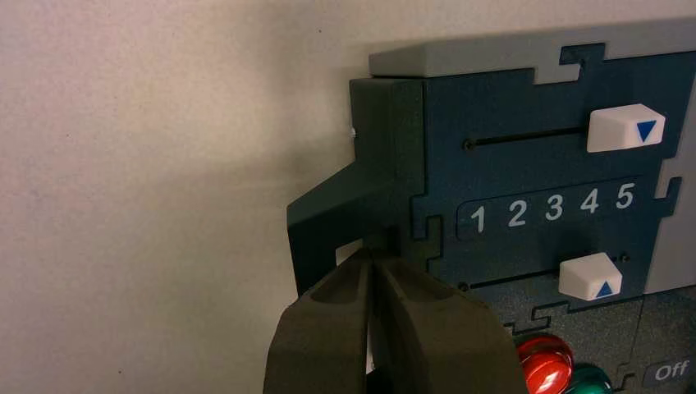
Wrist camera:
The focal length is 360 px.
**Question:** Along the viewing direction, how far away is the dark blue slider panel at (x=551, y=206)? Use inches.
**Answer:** about 5.2 in

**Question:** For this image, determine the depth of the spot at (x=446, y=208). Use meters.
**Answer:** about 0.125 m

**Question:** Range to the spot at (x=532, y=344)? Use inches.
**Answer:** about 6.0 in

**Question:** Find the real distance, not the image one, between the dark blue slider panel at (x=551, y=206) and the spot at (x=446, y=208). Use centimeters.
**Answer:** about 4.2 cm

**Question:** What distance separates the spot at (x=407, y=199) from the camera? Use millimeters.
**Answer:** about 122 mm

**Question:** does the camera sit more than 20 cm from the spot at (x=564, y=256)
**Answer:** no

